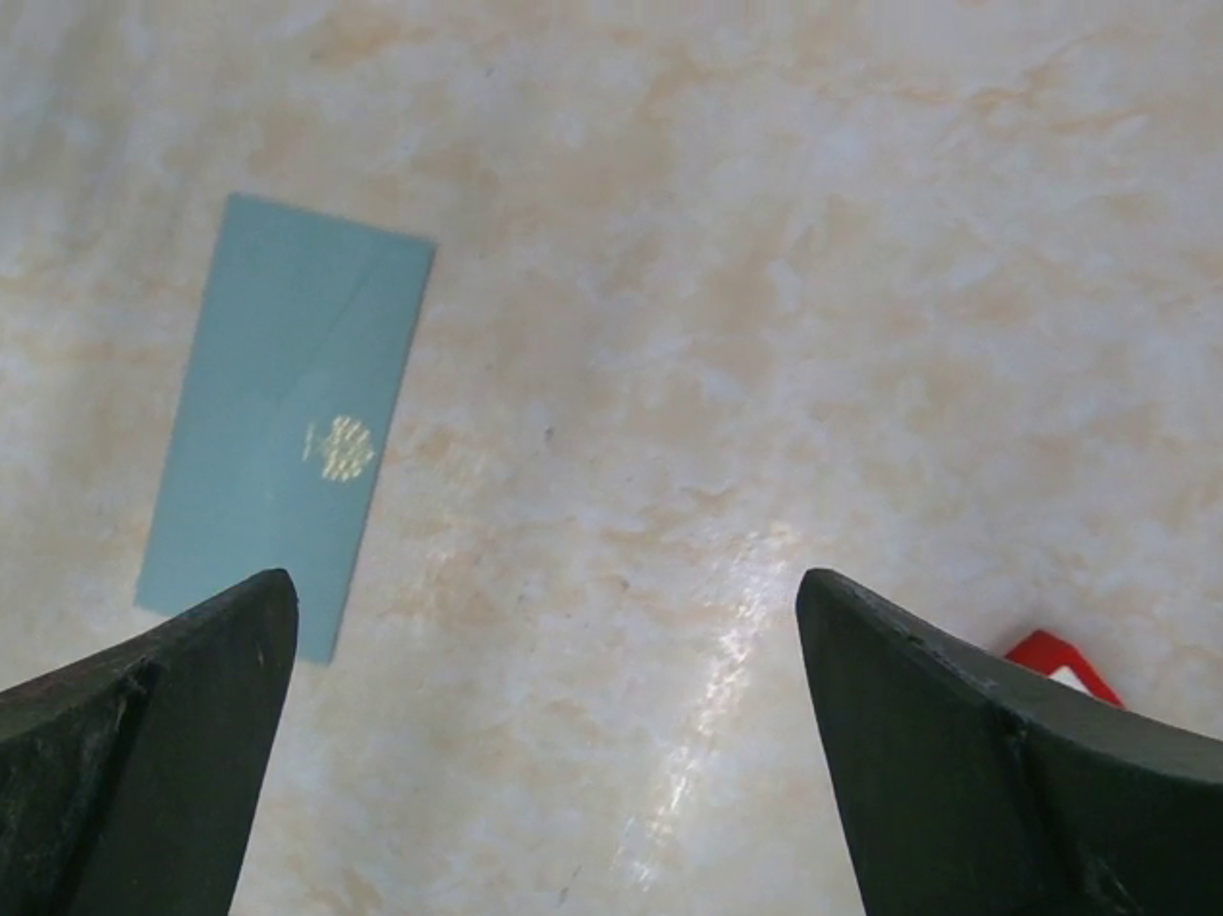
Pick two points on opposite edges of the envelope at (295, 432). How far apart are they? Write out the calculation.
True size ≈ 11.1 cm
Edge pixels: (178, 403), (382, 454)
Size in the image = √((382 - 178)² + (454 - 403)²) = 210 px
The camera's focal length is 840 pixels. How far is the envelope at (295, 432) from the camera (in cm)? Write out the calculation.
Distance from the camera = focal length × true size / size in the image = 840 × 11.1 / 210 = 44.4 cm
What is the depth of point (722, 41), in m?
0.399
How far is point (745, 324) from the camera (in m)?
0.405
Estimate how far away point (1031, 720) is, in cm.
8.1
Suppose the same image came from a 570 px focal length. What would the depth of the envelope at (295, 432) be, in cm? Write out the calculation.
Distance from the camera = focal length × true size / size in the image = 570 × 11.1 / 210 = 30.1 cm
